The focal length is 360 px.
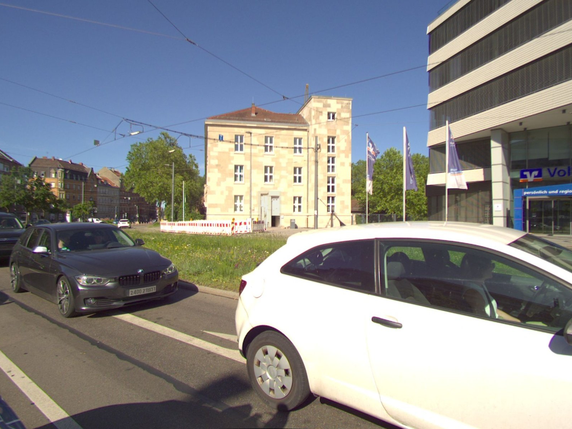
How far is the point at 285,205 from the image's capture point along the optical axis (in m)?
43.1

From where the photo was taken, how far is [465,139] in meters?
33.0

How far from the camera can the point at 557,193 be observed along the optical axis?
26.5 meters

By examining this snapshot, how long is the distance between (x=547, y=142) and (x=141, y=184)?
5394cm

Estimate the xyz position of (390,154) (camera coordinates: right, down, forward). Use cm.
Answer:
(1941, -1095, 6779)

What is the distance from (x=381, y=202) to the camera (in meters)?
67.4

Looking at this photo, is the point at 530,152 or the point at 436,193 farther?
the point at 436,193

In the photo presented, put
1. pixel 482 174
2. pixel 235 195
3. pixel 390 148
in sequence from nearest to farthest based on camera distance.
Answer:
pixel 482 174
pixel 235 195
pixel 390 148

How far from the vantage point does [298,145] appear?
4548 centimetres

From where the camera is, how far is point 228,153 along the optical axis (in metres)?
41.7

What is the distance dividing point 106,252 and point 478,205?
3450cm

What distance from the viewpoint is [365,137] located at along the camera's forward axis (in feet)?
81.5

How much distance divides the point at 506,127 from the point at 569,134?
4384mm

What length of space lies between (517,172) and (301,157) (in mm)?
21957

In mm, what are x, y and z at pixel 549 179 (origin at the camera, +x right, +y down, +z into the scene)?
(22555, -2907, 31915)

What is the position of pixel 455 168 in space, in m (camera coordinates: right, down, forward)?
(10.03, -2.69, 21.80)

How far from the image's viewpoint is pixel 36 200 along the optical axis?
70155mm

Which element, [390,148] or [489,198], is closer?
[489,198]

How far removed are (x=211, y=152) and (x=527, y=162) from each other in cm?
3047

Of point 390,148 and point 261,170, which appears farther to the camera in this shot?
point 390,148

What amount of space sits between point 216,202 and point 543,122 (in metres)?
31.0

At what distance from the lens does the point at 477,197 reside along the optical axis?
3366 centimetres

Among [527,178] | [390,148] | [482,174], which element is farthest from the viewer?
[390,148]
